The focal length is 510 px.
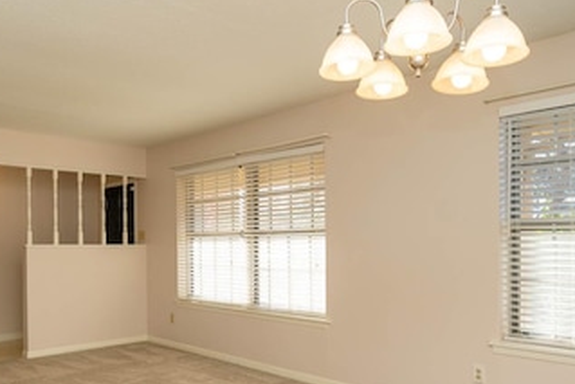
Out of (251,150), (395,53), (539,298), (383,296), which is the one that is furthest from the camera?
(251,150)

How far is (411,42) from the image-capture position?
1500 millimetres

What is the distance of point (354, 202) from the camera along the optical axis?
430 cm

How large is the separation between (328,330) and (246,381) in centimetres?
92

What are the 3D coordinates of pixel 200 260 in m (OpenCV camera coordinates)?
(-1.02, 0.82, 5.86)

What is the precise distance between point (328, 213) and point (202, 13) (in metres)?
2.14

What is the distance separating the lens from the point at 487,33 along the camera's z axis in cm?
152

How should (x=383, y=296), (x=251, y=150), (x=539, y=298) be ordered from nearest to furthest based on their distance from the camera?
1. (x=539, y=298)
2. (x=383, y=296)
3. (x=251, y=150)

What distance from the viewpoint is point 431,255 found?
12.3ft

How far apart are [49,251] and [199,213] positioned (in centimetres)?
177

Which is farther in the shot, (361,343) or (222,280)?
(222,280)

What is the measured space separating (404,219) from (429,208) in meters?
0.22

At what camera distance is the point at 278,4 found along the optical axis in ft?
9.24

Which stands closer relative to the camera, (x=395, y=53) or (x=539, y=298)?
(x=395, y=53)

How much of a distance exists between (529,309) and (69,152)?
514cm

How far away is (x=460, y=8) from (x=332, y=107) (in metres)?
1.75

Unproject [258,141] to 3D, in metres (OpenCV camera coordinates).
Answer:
(-0.30, -0.48, 5.15)

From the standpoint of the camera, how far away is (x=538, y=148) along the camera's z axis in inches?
132

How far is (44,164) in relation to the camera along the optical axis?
5.81m

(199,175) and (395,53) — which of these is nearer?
(395,53)

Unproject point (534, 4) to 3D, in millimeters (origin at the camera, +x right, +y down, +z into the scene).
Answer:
(1303, -974, 2908)

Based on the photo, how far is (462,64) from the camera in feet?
6.11

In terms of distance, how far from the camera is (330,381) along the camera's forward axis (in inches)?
170
